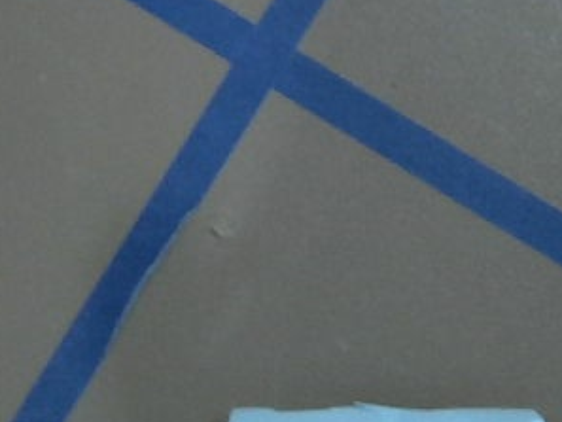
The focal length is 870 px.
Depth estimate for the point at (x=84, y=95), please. 19.2 cm
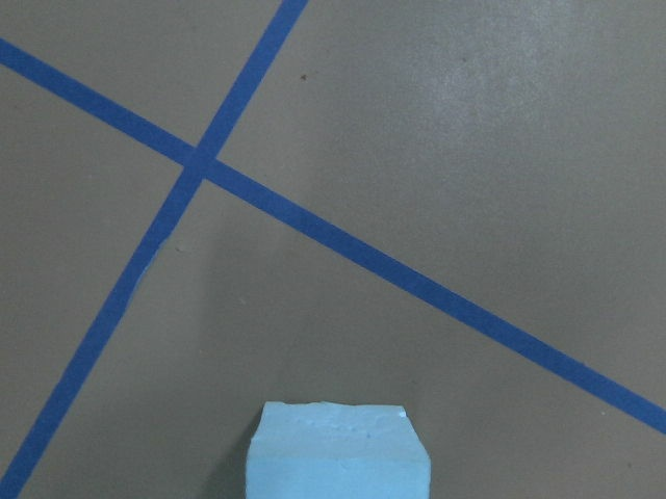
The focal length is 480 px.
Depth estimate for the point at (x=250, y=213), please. 21.3 cm
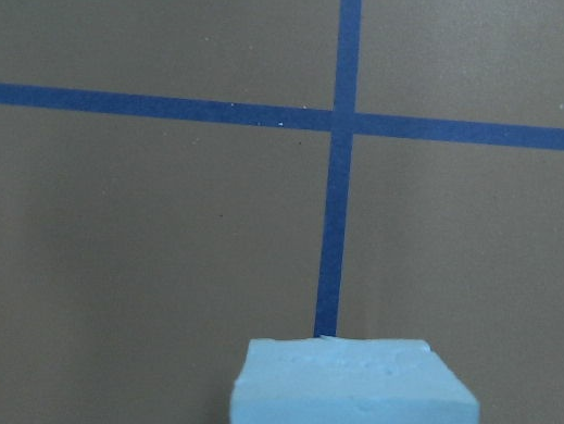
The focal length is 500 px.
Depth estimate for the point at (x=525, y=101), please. 22.4 cm
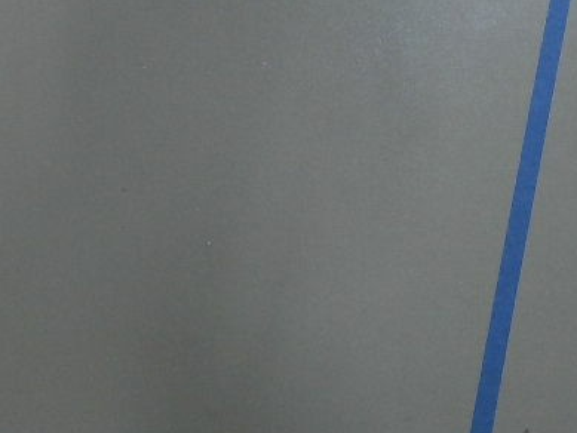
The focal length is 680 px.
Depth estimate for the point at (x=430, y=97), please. 32.9 cm
